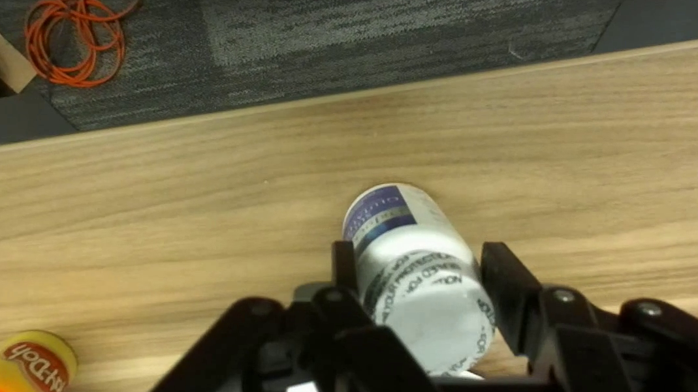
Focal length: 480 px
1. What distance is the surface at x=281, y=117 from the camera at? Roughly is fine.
0.21 meters
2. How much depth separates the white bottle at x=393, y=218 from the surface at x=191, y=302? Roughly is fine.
0.06 meters
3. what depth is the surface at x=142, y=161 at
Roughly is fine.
0.21 meters
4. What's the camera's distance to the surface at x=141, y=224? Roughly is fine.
0.22 meters
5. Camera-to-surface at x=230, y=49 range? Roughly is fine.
1.22 meters
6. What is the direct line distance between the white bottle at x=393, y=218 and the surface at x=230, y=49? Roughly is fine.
1.16 meters
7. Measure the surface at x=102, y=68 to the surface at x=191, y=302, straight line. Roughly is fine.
1.20 meters
